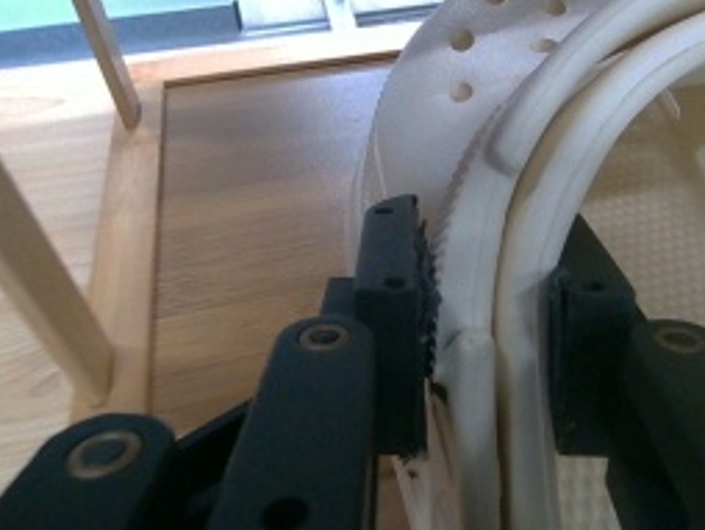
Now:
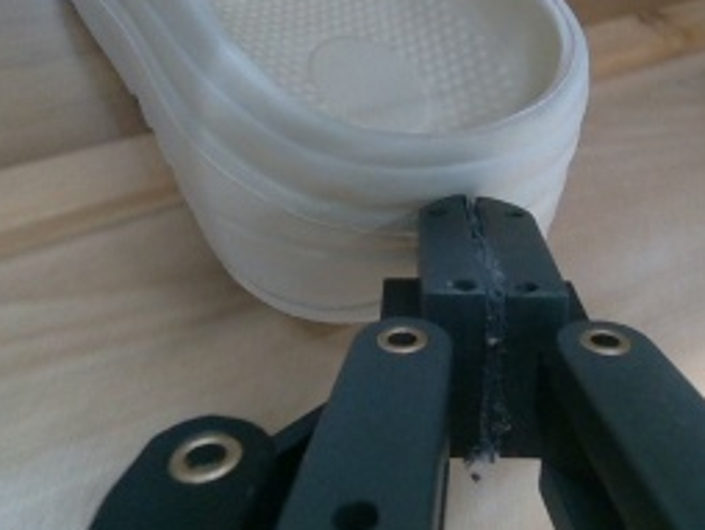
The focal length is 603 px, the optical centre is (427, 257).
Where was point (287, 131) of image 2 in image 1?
hidden
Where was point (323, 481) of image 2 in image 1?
on the gripper
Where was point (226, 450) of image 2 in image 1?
on the gripper
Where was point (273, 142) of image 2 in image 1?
hidden
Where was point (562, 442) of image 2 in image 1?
on the gripper
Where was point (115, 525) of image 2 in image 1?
on the gripper
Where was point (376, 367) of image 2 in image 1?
on the gripper
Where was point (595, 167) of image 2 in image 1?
out of view
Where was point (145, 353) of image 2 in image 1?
out of view
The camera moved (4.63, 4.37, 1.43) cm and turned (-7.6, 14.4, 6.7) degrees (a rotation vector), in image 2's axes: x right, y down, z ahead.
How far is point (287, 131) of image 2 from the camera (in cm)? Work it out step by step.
In image 1: hidden, so can't triangulate
Depth by eye ≈ 10.3 cm
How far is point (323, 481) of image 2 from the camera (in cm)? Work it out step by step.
In image 1: it moves with the camera, so can't triangulate
Depth by eye ≈ 5.5 cm
